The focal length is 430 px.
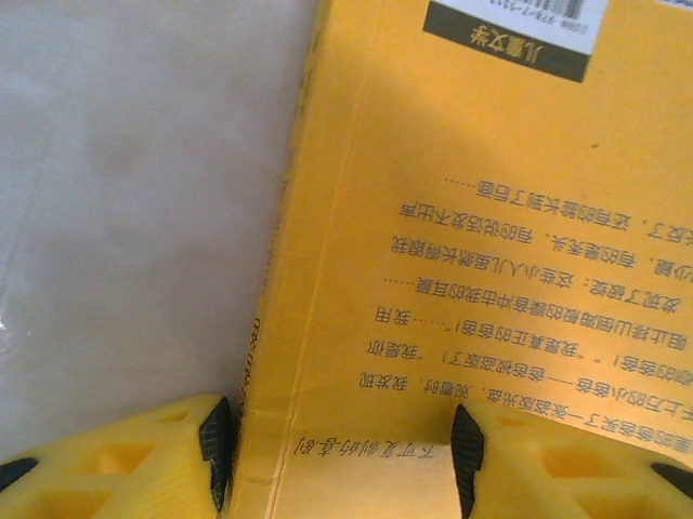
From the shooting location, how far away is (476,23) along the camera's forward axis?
77 mm

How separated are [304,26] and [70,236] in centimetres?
5.9

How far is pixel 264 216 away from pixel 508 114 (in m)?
0.052

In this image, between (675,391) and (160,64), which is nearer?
(160,64)

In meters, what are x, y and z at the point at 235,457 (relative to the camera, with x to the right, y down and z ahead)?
(-0.021, 0.039, 0.085)

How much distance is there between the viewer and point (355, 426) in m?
0.088

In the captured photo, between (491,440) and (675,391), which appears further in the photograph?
(675,391)

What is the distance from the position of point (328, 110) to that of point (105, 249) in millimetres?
48

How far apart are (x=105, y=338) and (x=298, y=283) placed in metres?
0.039

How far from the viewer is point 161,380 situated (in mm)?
88

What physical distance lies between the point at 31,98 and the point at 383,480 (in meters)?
0.098

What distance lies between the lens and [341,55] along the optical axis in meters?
0.074

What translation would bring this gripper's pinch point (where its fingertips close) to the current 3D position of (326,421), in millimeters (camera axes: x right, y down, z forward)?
(-3, -2, -8)

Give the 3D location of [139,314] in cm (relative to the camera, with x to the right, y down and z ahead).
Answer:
(-3.9, 1.0, 8.3)

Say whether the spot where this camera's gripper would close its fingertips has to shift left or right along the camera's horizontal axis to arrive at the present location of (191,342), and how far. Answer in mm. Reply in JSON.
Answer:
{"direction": "left", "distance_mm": 32}

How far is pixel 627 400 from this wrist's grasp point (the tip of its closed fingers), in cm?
6.4

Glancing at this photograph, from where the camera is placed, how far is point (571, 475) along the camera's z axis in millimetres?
72

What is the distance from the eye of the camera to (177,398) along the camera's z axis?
9.0cm

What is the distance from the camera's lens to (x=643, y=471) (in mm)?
62

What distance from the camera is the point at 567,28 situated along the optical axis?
8.0 centimetres

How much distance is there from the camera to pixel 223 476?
8.6 cm

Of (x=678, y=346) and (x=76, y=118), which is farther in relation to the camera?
(x=678, y=346)

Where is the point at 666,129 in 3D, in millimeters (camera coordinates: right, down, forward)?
(66, -27, 85)
